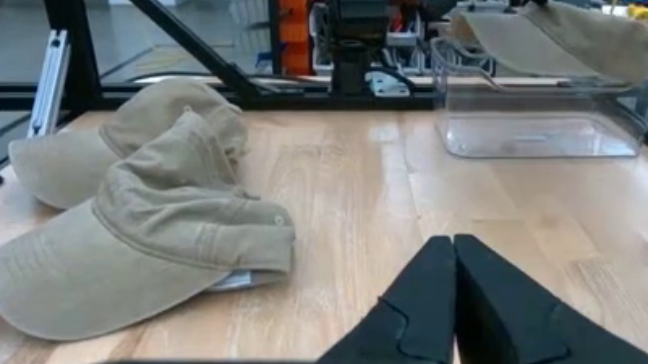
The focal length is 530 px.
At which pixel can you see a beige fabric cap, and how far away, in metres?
(554, 39), 0.504 metres

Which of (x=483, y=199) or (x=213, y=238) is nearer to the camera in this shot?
(x=213, y=238)

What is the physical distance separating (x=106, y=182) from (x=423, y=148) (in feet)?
1.125

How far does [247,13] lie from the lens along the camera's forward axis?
258.6cm

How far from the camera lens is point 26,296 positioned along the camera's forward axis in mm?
346

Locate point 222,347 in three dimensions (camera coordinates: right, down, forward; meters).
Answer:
(-0.058, 0.098, 0.327)

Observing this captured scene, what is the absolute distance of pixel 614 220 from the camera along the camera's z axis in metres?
0.433

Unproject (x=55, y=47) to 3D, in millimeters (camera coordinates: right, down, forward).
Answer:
(-326, -166, 693)

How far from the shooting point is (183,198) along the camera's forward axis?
0.400 metres

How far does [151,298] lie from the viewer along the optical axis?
1.154 ft

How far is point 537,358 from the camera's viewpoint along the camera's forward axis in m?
0.058

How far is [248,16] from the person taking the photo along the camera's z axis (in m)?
2.591

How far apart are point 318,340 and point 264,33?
8.027 feet

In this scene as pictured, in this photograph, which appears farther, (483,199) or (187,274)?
(483,199)

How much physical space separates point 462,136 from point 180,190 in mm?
310

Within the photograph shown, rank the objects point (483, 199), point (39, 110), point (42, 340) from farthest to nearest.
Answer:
point (39, 110) > point (483, 199) > point (42, 340)

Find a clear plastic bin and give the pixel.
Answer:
(541,110)

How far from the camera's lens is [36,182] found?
0.490 m

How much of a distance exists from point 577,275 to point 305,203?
0.241 metres
